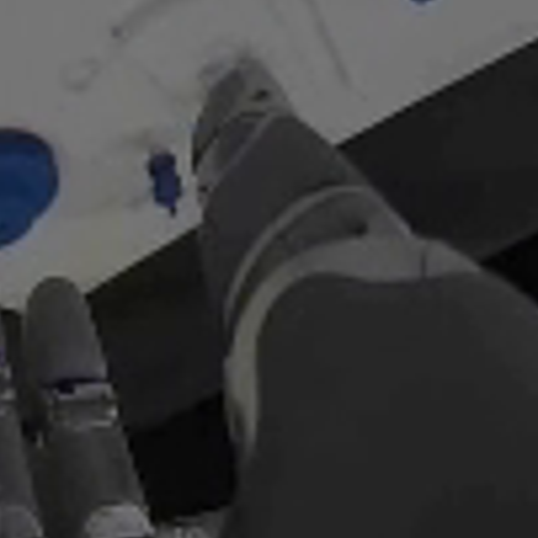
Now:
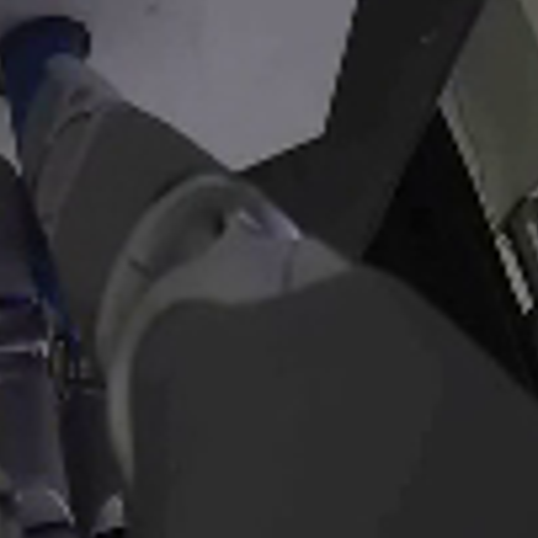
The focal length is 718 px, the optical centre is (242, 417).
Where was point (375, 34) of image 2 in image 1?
out of view
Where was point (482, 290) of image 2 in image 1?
out of view
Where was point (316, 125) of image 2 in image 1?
out of view
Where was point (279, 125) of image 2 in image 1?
out of view
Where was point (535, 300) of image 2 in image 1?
out of view
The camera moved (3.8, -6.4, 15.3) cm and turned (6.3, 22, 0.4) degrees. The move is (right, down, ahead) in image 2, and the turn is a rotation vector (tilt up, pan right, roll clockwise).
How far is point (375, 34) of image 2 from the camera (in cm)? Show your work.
Same point in image 1: out of view, so can't triangulate
Depth ≈ 20.6 cm
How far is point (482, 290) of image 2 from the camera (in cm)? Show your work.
Same point in image 1: out of view, so can't triangulate
Depth ≈ 141.5 cm
